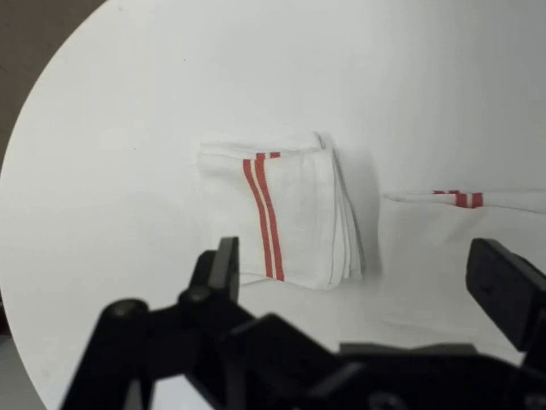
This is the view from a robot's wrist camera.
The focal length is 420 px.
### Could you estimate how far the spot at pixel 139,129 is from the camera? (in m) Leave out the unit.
0.493

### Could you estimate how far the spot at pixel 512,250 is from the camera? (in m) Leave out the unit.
0.397

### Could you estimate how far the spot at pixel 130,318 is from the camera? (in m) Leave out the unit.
0.102

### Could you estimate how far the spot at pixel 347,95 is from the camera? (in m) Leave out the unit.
0.416

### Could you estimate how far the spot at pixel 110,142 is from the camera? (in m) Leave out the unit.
0.510

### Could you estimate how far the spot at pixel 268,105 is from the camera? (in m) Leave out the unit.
0.442

